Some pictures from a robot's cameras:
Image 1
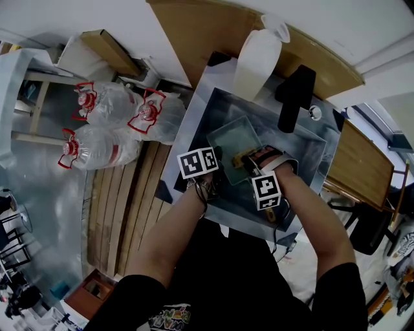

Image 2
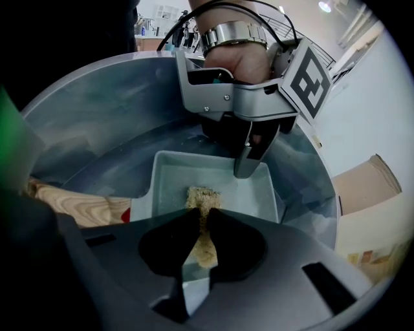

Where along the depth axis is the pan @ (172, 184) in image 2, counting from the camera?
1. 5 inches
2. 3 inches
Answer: 1.
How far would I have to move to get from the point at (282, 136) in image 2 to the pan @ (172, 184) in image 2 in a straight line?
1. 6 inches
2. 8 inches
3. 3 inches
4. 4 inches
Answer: 2.
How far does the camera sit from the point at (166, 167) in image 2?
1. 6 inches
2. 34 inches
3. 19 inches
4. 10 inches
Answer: 1.
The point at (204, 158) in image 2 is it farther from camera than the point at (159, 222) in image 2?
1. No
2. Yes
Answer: 2.
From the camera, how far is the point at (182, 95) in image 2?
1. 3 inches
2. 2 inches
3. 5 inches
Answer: 1.
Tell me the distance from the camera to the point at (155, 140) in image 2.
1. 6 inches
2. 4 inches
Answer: 1.
